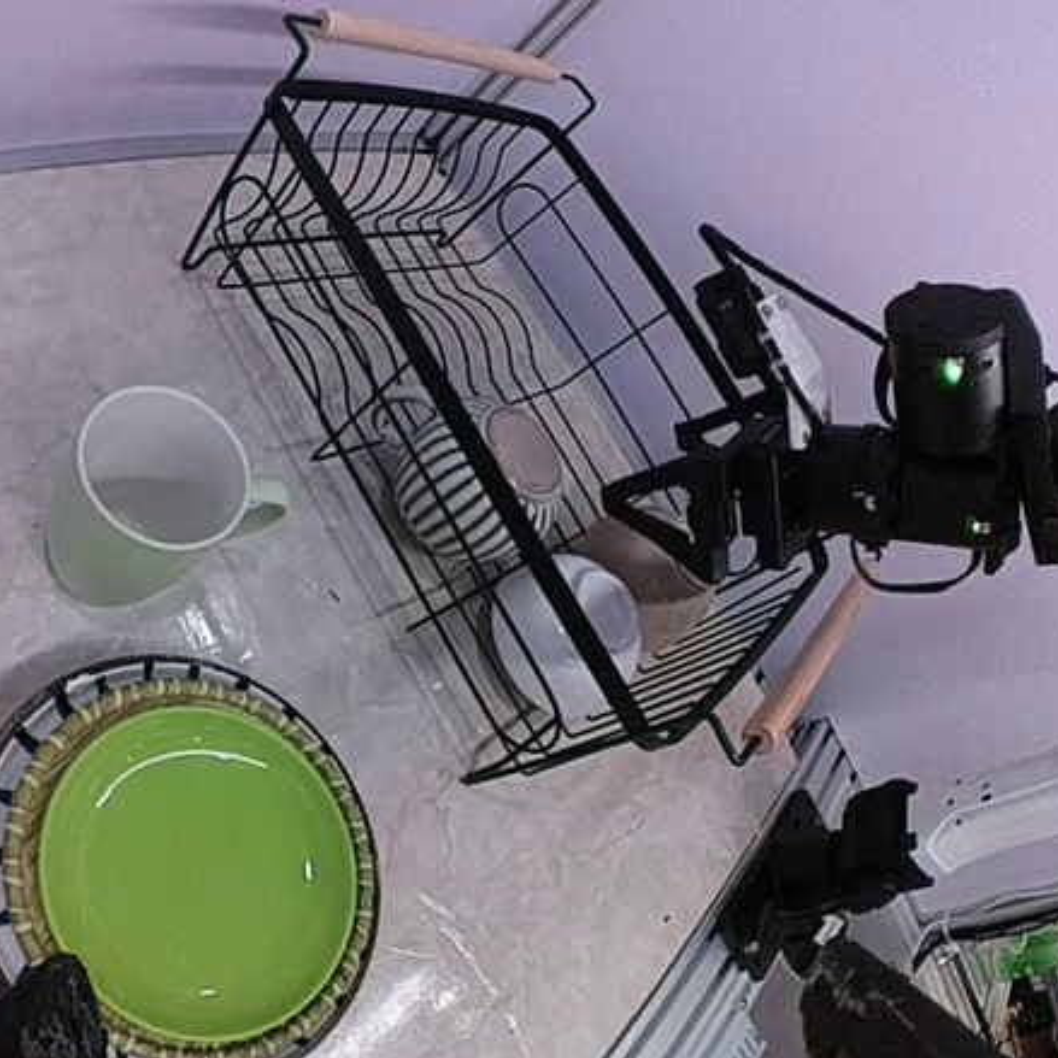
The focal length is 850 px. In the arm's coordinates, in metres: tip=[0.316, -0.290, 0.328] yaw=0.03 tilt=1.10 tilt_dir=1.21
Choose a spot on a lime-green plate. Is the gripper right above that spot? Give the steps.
Lime-green plate: pixel (198, 854)
Where the gripper would land: (22, 986)
Offset right in the image ≈ 0.069 m
Offset up in the image ≈ 0.069 m
Image right, in the arm's axes = (cos(yaw), sin(yaw)) = (cos(0.03), sin(0.03)) = (1.000, 0.030)
Image up, in the arm's axes = (-sin(yaw), cos(yaw)) = (-0.030, 1.000)
Move = offset right × image right + offset up × image up = 0.069 × (1.000, 0.030) + 0.069 × (-0.030, 1.000) = (0.067, 0.071) m
Goal = tip + move = (0.316, -0.290) + (0.067, 0.071) = (0.383, -0.219) m
Distance to move = √(0.067² + 0.071²) = 0.098 m
Lined up (within 0.02 m)? 0.098 ≥ 0.02, so no
